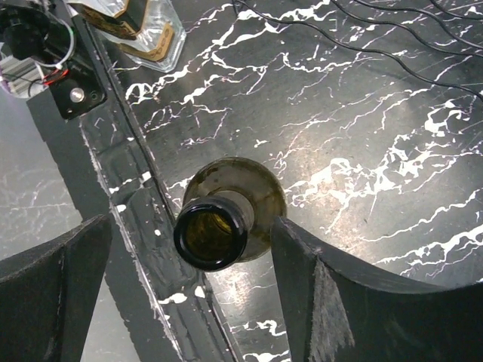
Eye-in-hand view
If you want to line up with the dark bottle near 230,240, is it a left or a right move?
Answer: Confirmed: right.
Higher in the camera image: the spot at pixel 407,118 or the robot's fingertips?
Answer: The spot at pixel 407,118 is higher in the camera image.
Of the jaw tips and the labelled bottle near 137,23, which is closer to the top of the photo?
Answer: The labelled bottle near 137,23 is nearer the top of the photo than the jaw tips.
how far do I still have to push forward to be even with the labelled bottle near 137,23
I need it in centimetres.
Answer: The labelled bottle near 137,23 is 22 centimetres ahead.
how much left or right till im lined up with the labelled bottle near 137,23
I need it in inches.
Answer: For the labelled bottle near 137,23: 2 inches to the left.
